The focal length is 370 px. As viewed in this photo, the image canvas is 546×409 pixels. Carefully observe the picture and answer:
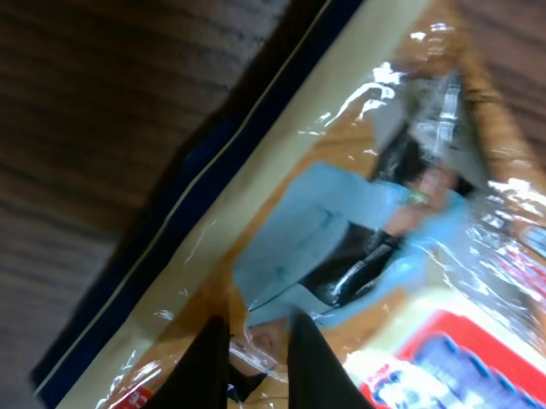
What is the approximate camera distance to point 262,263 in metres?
0.10

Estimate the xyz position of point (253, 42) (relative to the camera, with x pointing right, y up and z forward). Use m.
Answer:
(-0.005, 0.037, 0.085)

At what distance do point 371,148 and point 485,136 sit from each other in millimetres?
36

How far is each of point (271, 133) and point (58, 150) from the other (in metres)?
0.05

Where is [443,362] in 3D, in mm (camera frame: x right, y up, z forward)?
(56, -52, 123)

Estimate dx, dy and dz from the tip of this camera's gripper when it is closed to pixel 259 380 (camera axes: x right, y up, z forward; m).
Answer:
(0.002, -0.017, 0.011)

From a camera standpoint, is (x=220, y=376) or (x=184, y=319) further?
(x=184, y=319)

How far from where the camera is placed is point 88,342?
0.341 feet

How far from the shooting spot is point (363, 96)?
0.09 m

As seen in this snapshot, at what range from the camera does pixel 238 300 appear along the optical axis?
0.328 ft

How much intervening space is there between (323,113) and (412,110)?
0.081 ft

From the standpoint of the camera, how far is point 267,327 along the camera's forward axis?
102mm

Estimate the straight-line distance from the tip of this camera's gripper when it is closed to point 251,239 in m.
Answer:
0.03

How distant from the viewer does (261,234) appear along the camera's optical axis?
0.10 metres

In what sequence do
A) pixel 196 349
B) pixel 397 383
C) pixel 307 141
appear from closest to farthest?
pixel 196 349 < pixel 307 141 < pixel 397 383

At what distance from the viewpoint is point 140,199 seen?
93mm

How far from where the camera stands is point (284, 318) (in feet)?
0.34

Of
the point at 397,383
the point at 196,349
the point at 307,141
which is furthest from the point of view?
the point at 397,383

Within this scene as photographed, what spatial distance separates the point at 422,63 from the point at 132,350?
0.362 ft

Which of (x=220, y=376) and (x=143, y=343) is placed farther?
(x=143, y=343)

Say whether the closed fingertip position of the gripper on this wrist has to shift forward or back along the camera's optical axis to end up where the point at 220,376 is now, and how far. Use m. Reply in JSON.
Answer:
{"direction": "back", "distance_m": 0.020}

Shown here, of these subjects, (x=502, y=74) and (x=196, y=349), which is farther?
(x=502, y=74)

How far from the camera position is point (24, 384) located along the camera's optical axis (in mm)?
106

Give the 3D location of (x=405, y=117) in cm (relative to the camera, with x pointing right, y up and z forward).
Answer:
(3.4, 2.3, 9.8)

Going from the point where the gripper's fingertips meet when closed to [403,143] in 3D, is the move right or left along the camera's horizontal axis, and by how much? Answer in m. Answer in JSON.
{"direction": "right", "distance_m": 0.040}

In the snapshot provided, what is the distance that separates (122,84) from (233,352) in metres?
0.07
